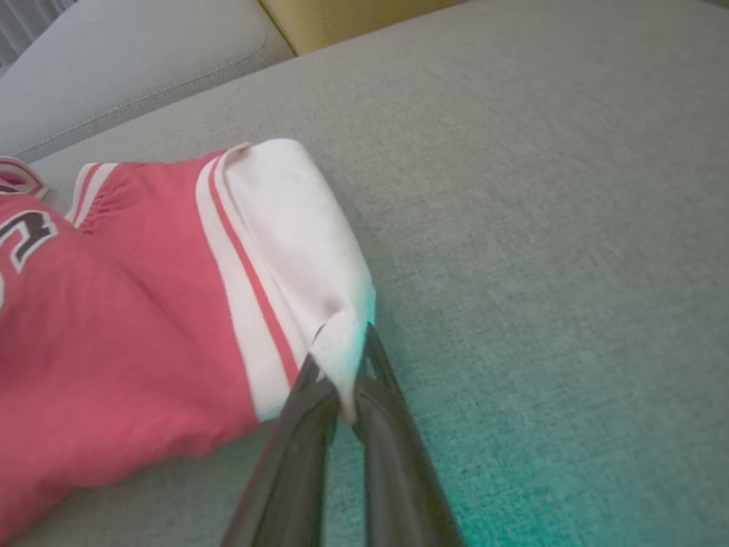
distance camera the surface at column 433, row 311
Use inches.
5 in
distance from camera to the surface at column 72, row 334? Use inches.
4 in
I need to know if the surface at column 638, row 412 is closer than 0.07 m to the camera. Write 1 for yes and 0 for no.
0
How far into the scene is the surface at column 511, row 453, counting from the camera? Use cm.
10 cm
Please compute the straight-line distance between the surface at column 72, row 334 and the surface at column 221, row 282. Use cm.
5 cm
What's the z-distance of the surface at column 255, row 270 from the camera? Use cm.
13 cm
